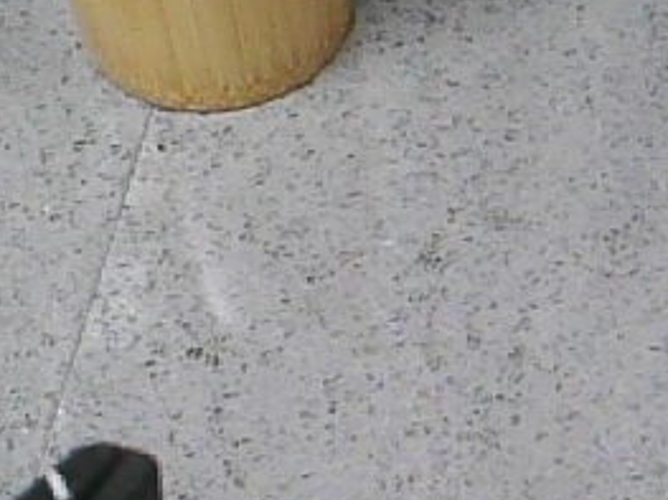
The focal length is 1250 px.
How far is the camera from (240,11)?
33.0cm

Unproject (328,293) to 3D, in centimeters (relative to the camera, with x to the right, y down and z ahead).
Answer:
(-0.1, 1.1, 32.7)

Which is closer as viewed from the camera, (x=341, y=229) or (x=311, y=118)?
(x=341, y=229)

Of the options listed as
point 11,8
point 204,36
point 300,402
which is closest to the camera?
point 300,402

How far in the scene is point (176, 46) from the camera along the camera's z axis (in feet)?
1.113

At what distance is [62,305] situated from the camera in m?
0.331

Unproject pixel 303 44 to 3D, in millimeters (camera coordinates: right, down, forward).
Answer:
(-9, -58, 353)

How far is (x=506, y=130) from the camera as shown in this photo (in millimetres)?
352

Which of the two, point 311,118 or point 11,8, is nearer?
point 311,118

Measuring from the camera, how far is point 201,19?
330mm

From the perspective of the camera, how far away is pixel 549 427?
30.1 centimetres

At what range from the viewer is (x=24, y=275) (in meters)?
0.337

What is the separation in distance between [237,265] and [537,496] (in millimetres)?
99

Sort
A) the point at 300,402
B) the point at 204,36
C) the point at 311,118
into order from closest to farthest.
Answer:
the point at 300,402 < the point at 204,36 < the point at 311,118

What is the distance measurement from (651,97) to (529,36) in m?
0.042

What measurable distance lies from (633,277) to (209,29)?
0.424ft

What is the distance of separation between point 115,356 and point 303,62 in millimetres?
98

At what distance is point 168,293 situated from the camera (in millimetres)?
331

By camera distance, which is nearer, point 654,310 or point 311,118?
point 654,310

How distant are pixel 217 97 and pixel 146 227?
0.140 ft

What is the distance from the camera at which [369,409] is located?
1.010 ft

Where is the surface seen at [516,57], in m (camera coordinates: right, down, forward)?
(0.054, -0.057, 0.366)
